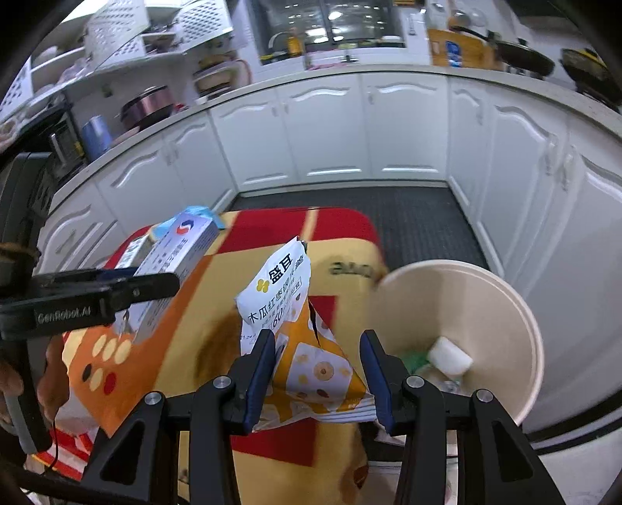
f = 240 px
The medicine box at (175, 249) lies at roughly 170 mm from the camera.
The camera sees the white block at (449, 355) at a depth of 386 mm.
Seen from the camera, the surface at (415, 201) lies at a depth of 1202 mm.
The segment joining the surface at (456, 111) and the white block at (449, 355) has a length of 1130 mm.
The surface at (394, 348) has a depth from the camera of 429 mm.
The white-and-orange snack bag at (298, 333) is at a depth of 115 mm.
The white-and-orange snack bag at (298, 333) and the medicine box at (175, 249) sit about 127 mm from each other.
